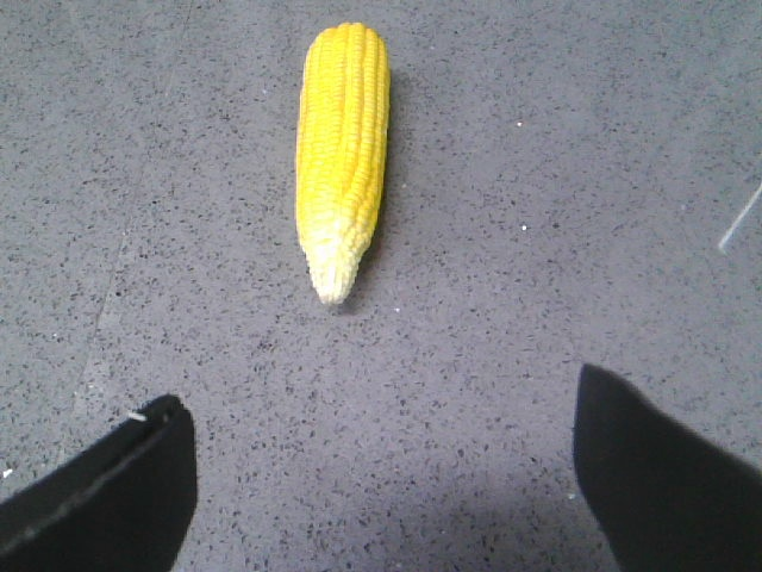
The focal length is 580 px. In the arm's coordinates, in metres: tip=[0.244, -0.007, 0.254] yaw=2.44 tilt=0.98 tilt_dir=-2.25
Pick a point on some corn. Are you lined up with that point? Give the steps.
Corn: pixel (345, 92)
Spot straight below the gripper: (403, 563)
Error right in the image: about -0.022 m
Error up in the image: about 0.223 m
Image right, in the arm's axes = (cos(yaw), sin(yaw)) = (cos(2.44), sin(2.44)) = (-0.764, 0.645)
Image up, in the arm's axes = (-sin(yaw), cos(yaw)) = (-0.645, -0.764)
Move = error right * image right + error up * image up = -0.022 * (-0.764, 0.645) + 0.223 * (-0.645, -0.764) = (-0.127, -0.185) m
New position = tip + move = (0.244, -0.007) + (-0.127, -0.185) = (0.117, -0.192) m
Distance to move = sqrt((-0.127)^2 + (-0.185)^2) = 0.224 m
Lined up (within 0.02 m)? 0.224 >= 0.02, so no
